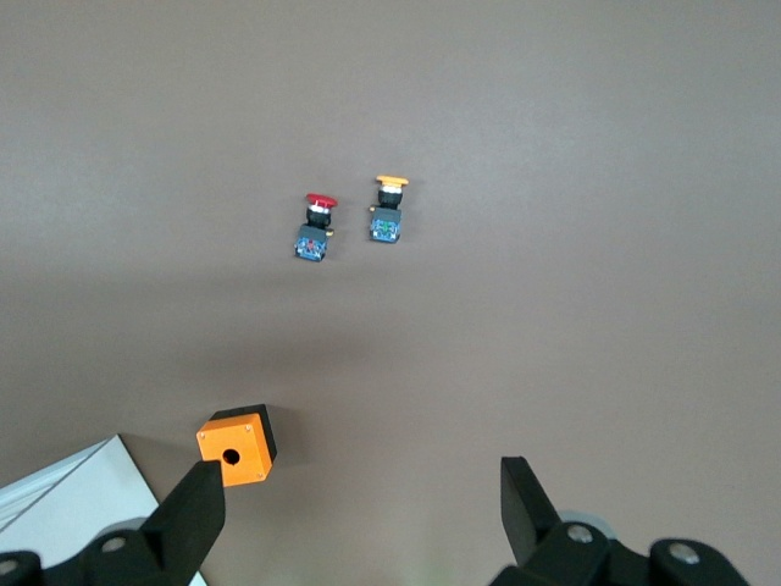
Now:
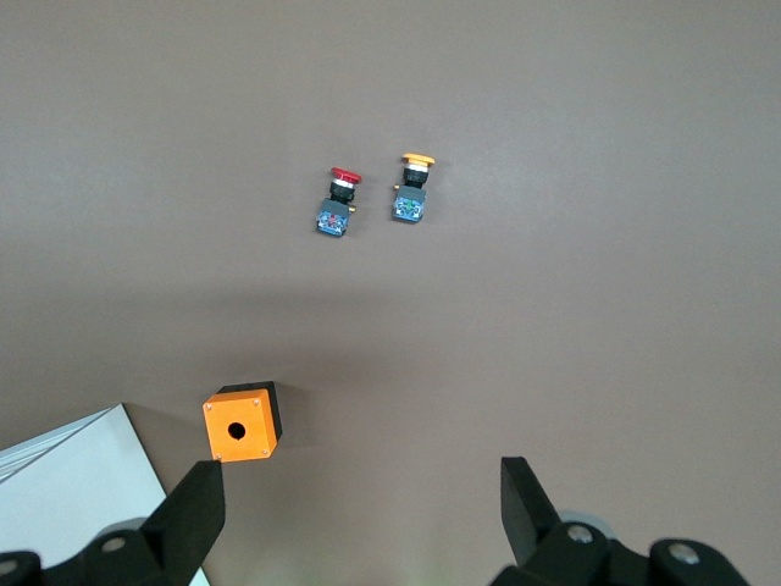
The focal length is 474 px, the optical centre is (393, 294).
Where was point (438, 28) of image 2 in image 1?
[404, 47]
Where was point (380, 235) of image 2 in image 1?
[359, 255]
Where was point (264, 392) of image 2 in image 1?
[256, 417]
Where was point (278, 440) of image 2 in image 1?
[273, 461]
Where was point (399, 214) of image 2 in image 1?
[376, 236]
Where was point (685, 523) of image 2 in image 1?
[672, 513]
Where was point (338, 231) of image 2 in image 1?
[317, 256]
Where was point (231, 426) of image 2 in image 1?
[225, 453]
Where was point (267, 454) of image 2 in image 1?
[263, 477]
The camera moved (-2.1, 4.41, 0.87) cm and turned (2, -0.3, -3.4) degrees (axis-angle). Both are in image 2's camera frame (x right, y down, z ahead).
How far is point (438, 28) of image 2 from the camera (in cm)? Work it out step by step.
In image 1: (404, 47)
Lens distortion: small
Without the rotation = (404, 47) rotated by (-2, 0.3, 3.4) degrees = (420, 69)
Shift in y = 69 - 28 = 41 px
Pixels from centre = 69 - 294 = -225 px
Depth = (focal length * move down - pixels from centre * move ahead) / shift = (474 * 4.41 - (-225) * 0.87) / 41 = (2090.34 - (-195.75)) / 41 = 2286.09 / 41 = 55.8 cm
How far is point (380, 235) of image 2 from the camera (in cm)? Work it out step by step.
In image 1: (359, 255)
Lens distortion: small
Without the rotation = (359, 255) rotated by (-2, 0.3, 3.4) degrees = (363, 270)
Shift in y = 270 - 235 = 35 px
Pixels from centre = 270 - 294 = -24 px
Depth = (focal length * move down - pixels from centre * move ahead) / shift = (474 * 4.41 - (-24) * 0.87) / 35 = (2090.34 - (-20.88)) / 35 = 2111.22 / 35 = 60.3 cm
